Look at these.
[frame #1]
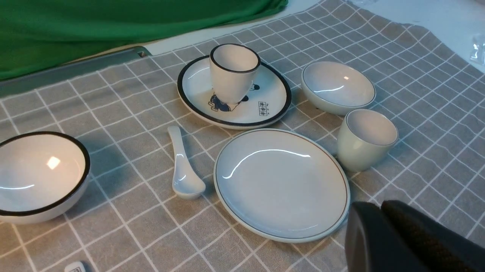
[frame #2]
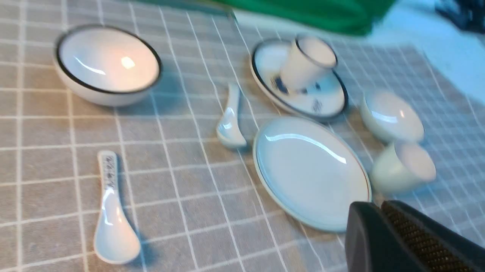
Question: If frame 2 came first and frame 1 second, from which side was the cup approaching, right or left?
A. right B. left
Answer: A. right

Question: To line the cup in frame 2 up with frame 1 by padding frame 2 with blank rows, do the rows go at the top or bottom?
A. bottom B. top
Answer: A. bottom

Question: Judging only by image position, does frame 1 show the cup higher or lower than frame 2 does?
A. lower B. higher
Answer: B. higher

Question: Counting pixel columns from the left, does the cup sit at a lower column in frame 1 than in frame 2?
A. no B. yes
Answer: B. yes

